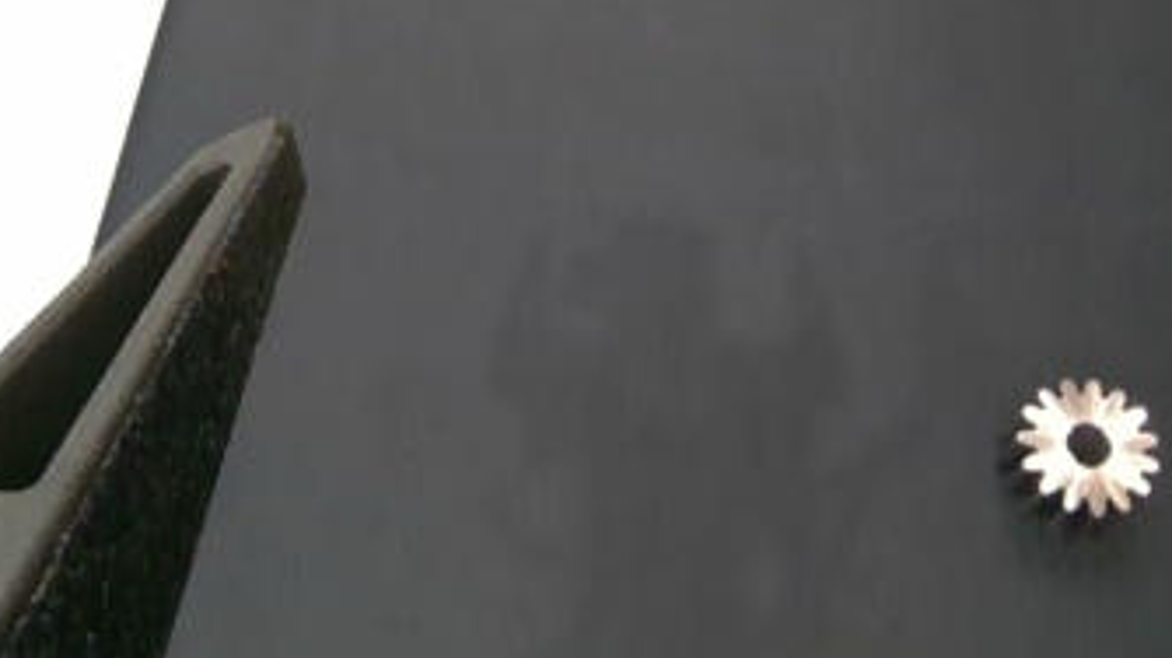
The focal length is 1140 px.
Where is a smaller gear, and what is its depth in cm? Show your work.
Position in the image: (1086, 442)
Endpoints: (1023, 448), (1152, 448)
Size in pixels = 1152 - 1023 = 129 px
True size ≈ 5.0 cm
Depth = focal length * true size / size in pixels = 1140 * 5.0 / 129 = 44.2 cm
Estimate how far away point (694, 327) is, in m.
0.460
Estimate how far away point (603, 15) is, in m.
0.531
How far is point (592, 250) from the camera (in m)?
0.476
